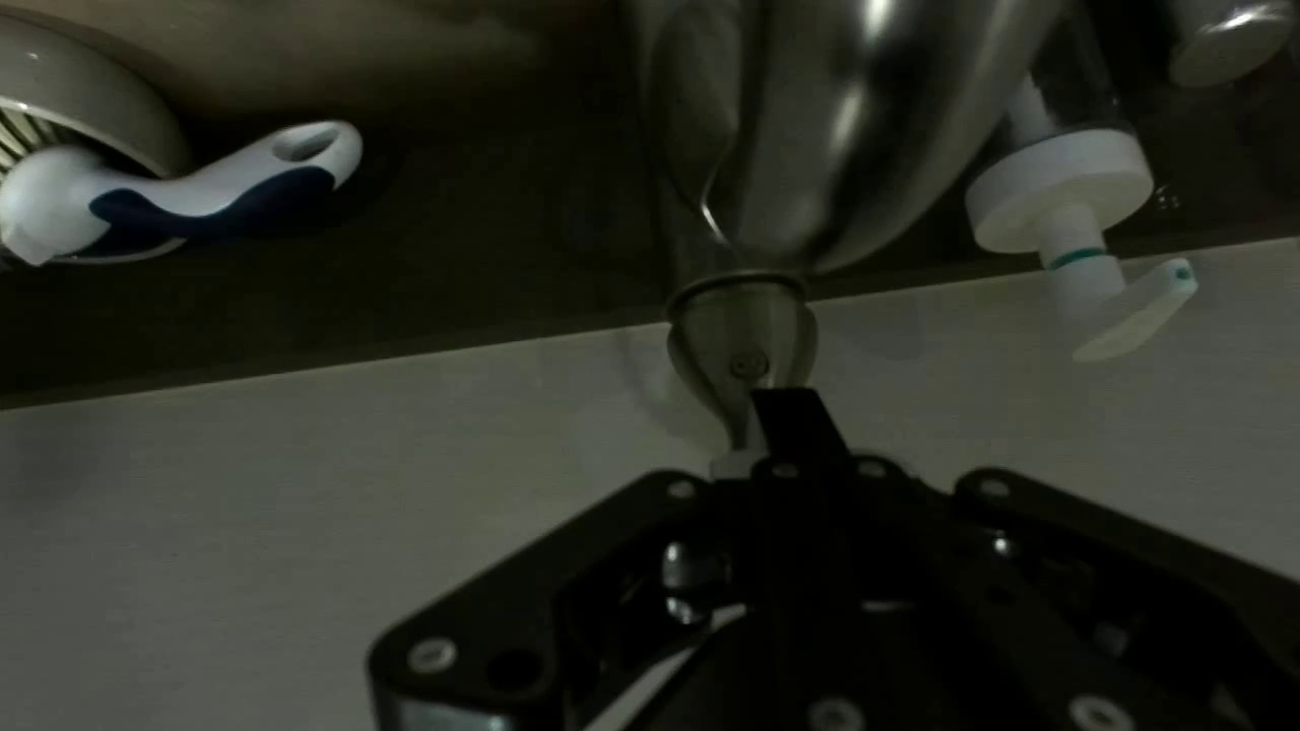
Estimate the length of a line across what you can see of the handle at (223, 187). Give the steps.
Actual size ≈ 2.9 cm
Edges: (218, 162), (233, 233)
Apparent size = sqrt((233 - 218)^2 + (233 - 162)^2) = 73 px
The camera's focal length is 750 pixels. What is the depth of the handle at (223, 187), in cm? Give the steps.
Depth = focal length * actual size / apparent size = 750 * 2.9 / 73 = 29.8 cm
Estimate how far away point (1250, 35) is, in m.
0.257
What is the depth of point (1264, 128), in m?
0.325
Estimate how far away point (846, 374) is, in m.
0.349
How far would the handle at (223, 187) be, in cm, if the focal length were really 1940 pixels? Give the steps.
Depth = focal length * actual size / apparent size = 1940 * 2.9 / 73 = 77.1 cm
